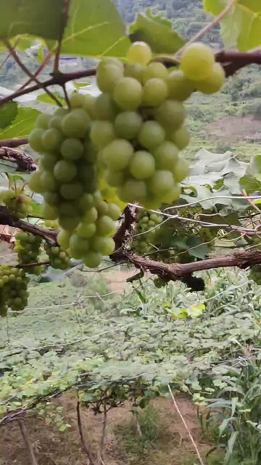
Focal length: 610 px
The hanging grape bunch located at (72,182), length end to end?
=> about 15.7cm
